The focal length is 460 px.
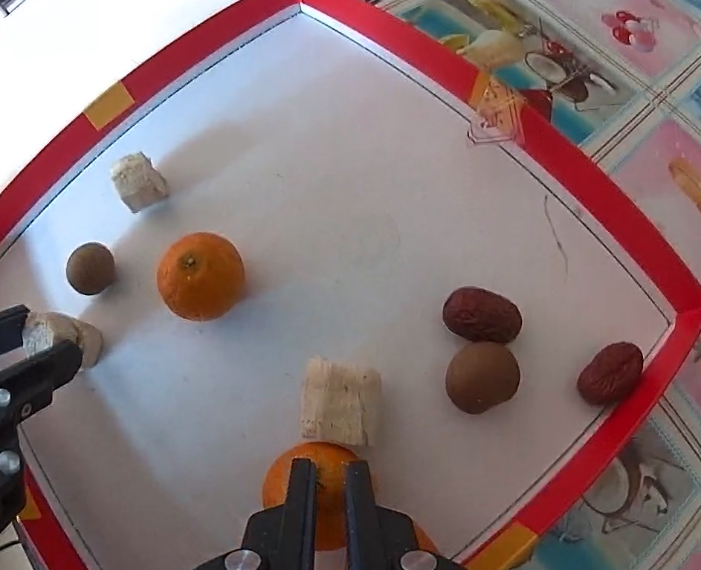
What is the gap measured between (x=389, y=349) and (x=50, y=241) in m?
0.179

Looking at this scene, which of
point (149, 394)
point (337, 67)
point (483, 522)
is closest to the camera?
point (483, 522)

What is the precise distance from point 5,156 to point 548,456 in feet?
6.577

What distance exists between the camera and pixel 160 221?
0.634ft

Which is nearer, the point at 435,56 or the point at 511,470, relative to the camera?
the point at 511,470

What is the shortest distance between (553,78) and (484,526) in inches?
8.80

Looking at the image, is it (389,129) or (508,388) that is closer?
(508,388)

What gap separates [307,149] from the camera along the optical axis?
7.84 inches

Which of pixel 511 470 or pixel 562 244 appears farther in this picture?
pixel 562 244

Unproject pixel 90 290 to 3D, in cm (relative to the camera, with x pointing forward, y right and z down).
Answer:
(17.4, -11.1, -0.1)

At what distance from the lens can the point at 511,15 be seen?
0.766 feet

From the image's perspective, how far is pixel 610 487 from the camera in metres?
0.143

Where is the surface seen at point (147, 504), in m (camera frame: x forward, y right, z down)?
(0.151, -0.080, 0.084)

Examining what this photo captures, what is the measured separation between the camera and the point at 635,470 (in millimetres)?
144

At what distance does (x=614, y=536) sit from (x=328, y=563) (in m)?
0.111

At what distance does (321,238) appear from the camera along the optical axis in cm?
18.3

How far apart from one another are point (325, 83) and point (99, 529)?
0.228m

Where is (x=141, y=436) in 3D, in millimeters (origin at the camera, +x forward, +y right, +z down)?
(161, -83, 58)

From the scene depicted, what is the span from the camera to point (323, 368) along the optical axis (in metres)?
0.141

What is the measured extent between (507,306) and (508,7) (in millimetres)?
205

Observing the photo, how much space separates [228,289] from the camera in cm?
15.9

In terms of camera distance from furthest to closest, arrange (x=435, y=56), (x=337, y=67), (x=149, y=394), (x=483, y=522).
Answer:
(x=337, y=67) > (x=435, y=56) > (x=149, y=394) > (x=483, y=522)

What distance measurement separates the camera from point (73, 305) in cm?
18.4
